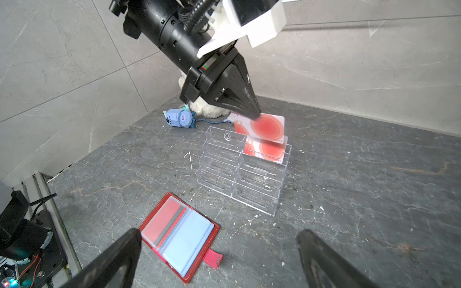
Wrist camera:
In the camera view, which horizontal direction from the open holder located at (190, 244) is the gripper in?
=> right
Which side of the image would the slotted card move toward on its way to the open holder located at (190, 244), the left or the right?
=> left
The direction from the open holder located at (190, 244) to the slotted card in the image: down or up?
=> up
